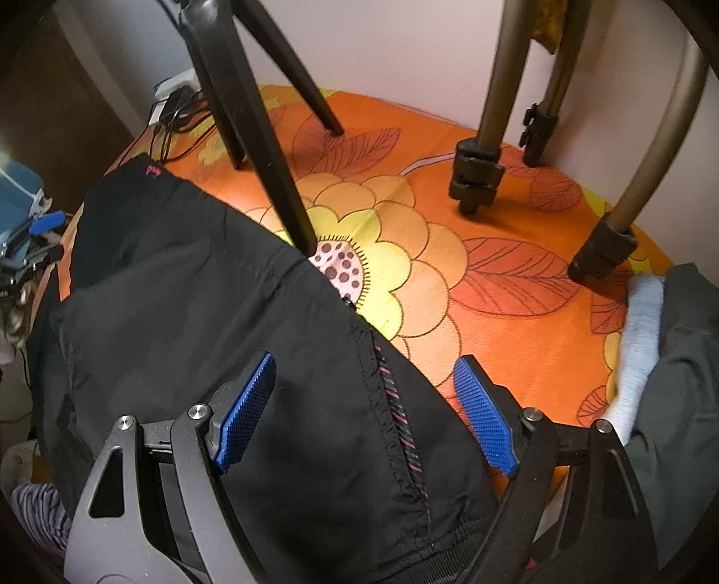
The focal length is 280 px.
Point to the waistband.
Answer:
[443,561]

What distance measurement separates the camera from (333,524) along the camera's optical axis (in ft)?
0.31

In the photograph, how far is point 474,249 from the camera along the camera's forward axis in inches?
5.89

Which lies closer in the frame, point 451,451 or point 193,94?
point 451,451

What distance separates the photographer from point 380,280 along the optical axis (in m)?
0.15

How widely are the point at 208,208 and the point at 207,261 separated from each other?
0.05 metres

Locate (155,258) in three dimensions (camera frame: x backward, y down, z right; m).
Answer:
(-0.173, -0.021, -0.159)

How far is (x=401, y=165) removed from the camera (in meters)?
0.18

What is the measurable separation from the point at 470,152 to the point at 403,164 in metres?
0.07

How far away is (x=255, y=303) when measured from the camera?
145mm

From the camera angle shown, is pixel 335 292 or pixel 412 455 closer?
pixel 412 455

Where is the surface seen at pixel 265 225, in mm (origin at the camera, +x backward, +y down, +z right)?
(-180, -41, -65)

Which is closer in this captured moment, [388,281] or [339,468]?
[339,468]

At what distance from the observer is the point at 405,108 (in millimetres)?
211

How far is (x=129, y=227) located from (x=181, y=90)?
23.9 cm

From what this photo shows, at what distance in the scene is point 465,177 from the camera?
127mm

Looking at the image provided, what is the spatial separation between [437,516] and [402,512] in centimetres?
1.6

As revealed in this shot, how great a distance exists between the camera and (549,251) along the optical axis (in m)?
0.14

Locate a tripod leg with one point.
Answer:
(270, 180)
